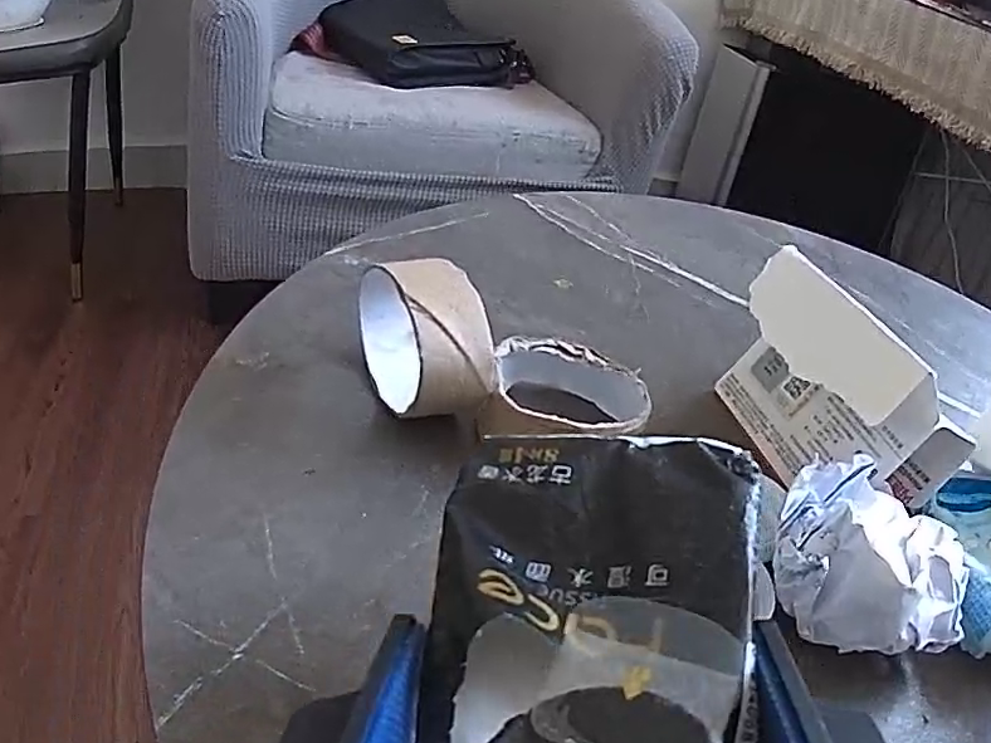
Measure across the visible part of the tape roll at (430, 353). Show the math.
Actual size ~ 4.4 cm
Opposite edges: (418, 259), (436, 415)
Size in pixels = sqrt((436 - 418)**2 + (415 - 259)**2) = 157 px
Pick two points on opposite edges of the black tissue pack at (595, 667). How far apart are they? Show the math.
Actual size ~ 4.6 cm
Opposite edges: (424, 667), (748, 667)
Size in pixels = 748 - 424 = 324 px
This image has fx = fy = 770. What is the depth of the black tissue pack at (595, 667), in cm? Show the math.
Distance = focal length * actual size / size in pixels = 770 * 4.6 / 324 = 10.9 cm
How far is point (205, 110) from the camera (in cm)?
82.7
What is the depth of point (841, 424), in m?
0.231
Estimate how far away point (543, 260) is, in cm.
32.3
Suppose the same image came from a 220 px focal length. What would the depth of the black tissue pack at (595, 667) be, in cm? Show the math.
Distance = focal length * actual size / size in pixels = 220 * 4.6 / 324 = 3.1 cm
